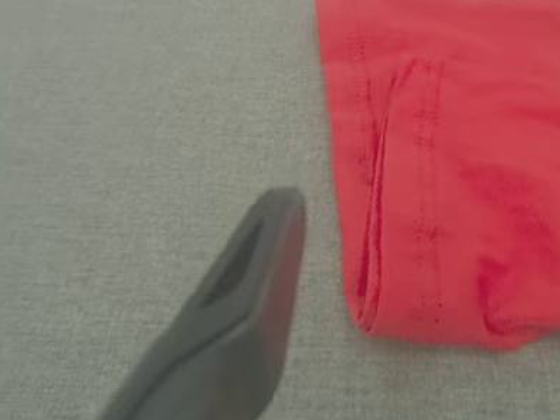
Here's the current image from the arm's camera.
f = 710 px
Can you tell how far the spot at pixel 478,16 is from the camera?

approx. 30.7 cm

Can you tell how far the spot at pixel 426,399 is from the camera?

approx. 19.3 cm

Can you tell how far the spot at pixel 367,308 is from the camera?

approx. 19.3 cm

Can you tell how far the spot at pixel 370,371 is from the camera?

approx. 20.0 cm

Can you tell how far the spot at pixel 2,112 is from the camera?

approx. 29.6 cm

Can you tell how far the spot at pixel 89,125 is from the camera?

approx. 28.4 cm

